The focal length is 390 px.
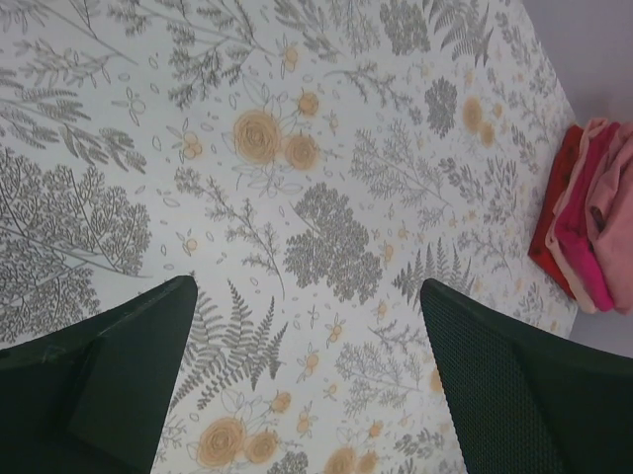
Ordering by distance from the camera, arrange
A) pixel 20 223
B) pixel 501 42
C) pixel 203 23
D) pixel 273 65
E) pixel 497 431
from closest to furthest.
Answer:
pixel 497 431
pixel 20 223
pixel 203 23
pixel 273 65
pixel 501 42

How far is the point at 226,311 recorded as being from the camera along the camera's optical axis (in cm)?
29.1

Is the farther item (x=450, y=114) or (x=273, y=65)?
(x=450, y=114)

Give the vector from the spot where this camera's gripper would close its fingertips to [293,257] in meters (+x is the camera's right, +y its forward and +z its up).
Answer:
(-0.011, 0.172, 0.004)

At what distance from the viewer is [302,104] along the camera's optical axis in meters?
0.309

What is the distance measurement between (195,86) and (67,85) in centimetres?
7.5

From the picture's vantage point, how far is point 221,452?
30.2cm

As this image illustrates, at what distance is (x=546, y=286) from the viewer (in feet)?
2.063

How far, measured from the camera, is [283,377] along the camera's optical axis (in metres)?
0.330

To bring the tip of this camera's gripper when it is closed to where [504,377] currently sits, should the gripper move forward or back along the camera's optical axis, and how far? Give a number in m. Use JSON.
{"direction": "back", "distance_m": 0.065}

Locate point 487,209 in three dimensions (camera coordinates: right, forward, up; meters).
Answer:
(0.227, 0.492, 0.039)

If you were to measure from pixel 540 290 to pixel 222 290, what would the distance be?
1.803 ft

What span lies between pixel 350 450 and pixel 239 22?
398 mm

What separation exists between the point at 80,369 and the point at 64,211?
17.8 cm

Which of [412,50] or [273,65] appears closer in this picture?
[273,65]

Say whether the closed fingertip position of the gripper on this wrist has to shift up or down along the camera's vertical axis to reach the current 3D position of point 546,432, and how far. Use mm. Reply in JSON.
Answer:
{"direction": "down", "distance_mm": 17}

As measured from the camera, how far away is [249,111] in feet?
0.929

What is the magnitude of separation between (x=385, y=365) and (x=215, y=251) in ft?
0.763

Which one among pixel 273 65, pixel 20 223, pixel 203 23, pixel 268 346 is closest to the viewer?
pixel 20 223

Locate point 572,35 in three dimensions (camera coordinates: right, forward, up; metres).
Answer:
(0.360, 0.524, 0.281)

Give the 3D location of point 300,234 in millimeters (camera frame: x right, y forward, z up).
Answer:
(-7, 323, 5)

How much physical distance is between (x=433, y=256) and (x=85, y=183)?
347mm

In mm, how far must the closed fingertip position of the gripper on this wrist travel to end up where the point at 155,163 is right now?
154

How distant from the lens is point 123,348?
9.4 centimetres

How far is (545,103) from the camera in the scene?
556mm

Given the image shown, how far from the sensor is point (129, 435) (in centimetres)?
9.7

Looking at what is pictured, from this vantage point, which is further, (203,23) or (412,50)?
(412,50)
